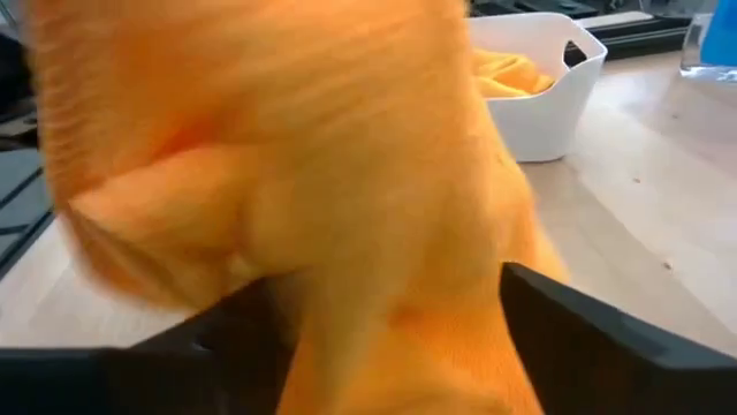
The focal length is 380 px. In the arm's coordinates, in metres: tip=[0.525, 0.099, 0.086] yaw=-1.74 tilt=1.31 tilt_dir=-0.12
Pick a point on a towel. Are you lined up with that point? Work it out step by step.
Towel: at (272, 144)
Where the gripper would land if lowered straight down: (406, 272)
Offset right in the image ≈ -0.024 m
Offset up in the image ≈ -0.003 m
Image right, in the arm's axes = (cos(yaw), sin(yaw)) = (cos(-1.74), sin(-1.74)) = (-0.168, -0.986)
Image up, in the arm's axes = (-sin(yaw), cos(yaw)) = (0.986, -0.168)
Move = offset right × image right + offset up × image up = -0.024 × (-0.168, -0.986) + (-0.003) × (0.986, -0.168) = (0.001, 0.024) m
Goal = tip + move = (0.525, 0.099) + (0.001, 0.024) = (0.526, 0.123) m
Distance to move = √(0.001² + 0.024²) = 0.024 m
Lined up (within 0.02 m)? 0.024 ≥ 0.02, so no
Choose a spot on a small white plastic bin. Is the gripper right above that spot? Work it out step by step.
Small white plastic bin: at (536, 120)
Where the gripper would land if lowered straight down: (406, 272)
Offset right in the image ≈ 0.104 m
Offset up in the image ≈ 0.181 m
Image right, in the arm's axes = (cos(yaw), sin(yaw)) = (cos(-1.74), sin(-1.74)) = (-0.168, -0.986)
Image up, in the arm's axes = (-sin(yaw), cos(yaw)) = (0.986, -0.168)
Move = offset right × image right + offset up × image up = 0.104 × (-0.168, -0.986) + 0.181 × (0.986, -0.168) = (0.161, -0.133) m
Goal = tip + move = (0.525, 0.099) + (0.161, -0.133) = (0.686, -0.034) m
Distance to move = √(0.161² + (-0.133)²) = 0.209 m
Lined up (within 0.02 m)? 0.209 ≥ 0.02, so no
